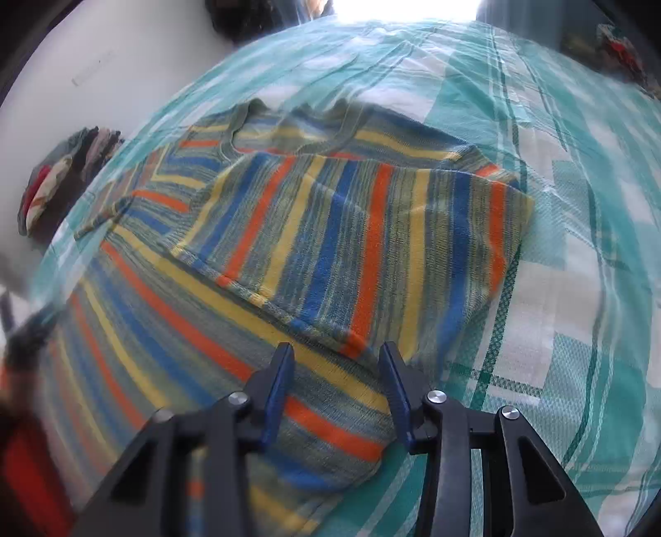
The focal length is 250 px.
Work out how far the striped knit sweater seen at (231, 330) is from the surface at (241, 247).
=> 5.6 centimeters.
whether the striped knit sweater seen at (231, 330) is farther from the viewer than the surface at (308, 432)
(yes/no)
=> Yes.
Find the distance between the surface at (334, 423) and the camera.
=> 10.4 centimeters.
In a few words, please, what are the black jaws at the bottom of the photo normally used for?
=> Gripping and picking up objects.
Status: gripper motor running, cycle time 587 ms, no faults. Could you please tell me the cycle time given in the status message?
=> The reported cycle time is 587 ms.
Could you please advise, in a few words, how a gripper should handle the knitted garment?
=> Grasp gently, avoiding snagging the knit.
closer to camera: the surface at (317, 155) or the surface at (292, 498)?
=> The surface at (292, 498).
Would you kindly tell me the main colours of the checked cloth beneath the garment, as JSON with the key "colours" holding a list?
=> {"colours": ["teal green", "white"]}
